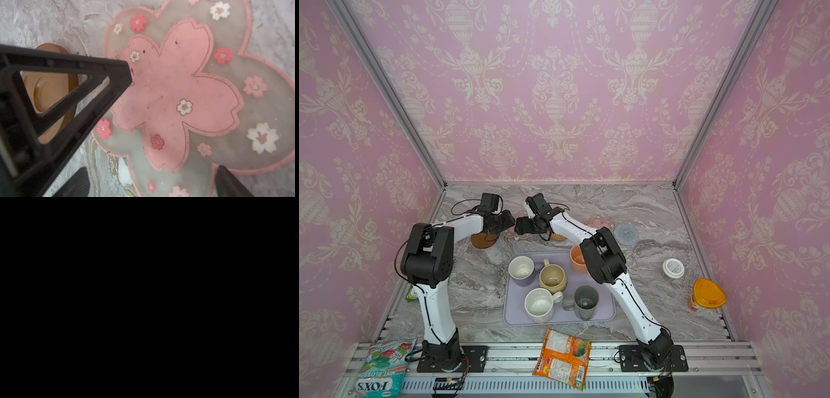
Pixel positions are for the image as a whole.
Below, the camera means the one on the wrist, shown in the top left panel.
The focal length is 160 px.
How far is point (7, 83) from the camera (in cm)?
6.0
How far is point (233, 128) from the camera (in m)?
0.096
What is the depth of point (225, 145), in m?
0.097
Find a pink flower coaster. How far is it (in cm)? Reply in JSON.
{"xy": [181, 93], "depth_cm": 11.3}
